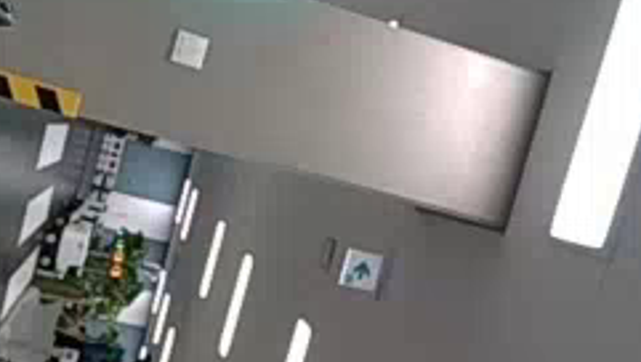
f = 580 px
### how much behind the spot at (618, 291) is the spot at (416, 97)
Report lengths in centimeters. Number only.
42

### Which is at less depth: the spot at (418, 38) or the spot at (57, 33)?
spot at (57, 33)

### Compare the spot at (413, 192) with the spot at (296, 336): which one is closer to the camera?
spot at (413, 192)

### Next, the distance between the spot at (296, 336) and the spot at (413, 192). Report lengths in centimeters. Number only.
214

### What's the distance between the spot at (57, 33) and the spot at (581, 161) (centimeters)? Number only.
200

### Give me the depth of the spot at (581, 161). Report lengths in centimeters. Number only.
232

